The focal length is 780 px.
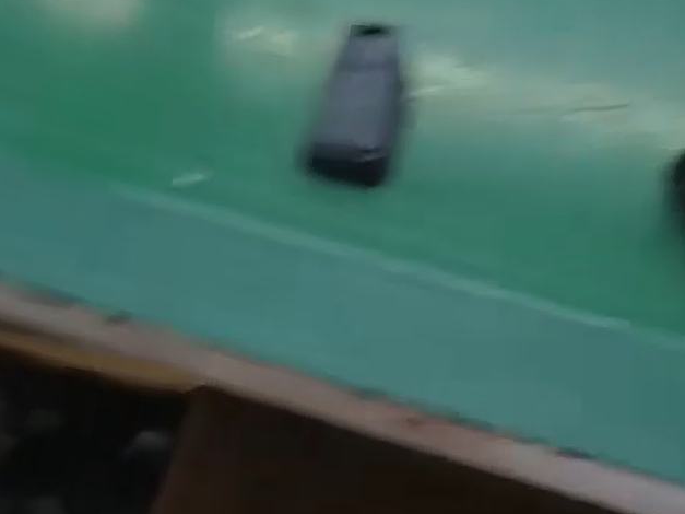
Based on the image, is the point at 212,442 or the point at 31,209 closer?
the point at 212,442

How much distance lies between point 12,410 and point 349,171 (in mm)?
398

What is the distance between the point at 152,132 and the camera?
1460 millimetres

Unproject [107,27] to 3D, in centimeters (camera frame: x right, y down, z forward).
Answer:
(-42.4, -41.2, 139.4)

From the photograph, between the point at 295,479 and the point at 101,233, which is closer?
the point at 295,479

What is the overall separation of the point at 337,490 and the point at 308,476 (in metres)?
0.044

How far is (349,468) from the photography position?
81.7cm

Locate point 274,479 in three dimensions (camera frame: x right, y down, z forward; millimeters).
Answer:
(-69, 224, 781)

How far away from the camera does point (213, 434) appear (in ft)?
2.109

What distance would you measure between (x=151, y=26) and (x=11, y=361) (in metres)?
0.936

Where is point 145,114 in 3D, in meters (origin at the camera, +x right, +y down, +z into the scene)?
(-0.372, -0.269, 1.461)

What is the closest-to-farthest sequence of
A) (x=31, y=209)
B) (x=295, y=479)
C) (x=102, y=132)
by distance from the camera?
(x=295, y=479), (x=31, y=209), (x=102, y=132)

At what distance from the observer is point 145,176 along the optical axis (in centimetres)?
145.2

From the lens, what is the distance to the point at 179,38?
141.0cm

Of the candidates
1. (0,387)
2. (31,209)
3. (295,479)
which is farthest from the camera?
(31,209)

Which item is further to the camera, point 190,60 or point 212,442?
point 190,60

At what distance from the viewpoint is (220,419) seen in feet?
2.131

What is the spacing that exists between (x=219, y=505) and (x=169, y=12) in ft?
3.292

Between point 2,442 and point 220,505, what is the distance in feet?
0.605

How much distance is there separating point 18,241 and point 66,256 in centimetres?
9.0

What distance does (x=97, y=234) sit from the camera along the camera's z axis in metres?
1.396

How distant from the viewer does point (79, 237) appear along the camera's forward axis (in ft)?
4.535

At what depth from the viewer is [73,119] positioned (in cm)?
145.4
